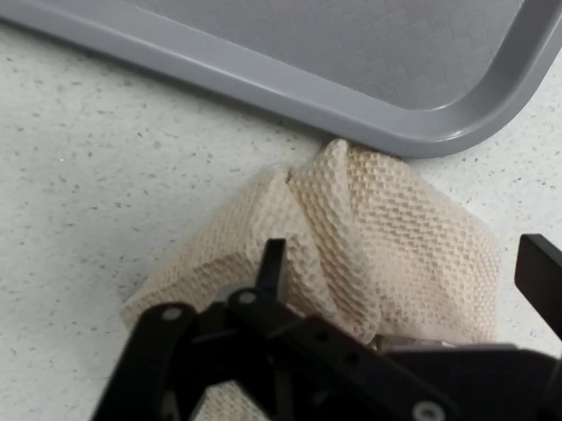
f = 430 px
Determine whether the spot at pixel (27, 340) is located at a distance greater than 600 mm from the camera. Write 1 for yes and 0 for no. 0
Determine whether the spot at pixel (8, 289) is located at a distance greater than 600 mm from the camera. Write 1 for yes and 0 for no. 0
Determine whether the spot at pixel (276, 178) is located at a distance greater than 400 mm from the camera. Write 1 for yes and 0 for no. 0
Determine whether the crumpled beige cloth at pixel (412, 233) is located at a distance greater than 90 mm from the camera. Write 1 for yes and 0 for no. 1
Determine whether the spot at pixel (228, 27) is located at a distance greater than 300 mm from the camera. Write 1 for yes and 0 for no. 0
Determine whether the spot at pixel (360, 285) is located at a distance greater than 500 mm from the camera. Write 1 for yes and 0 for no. 0
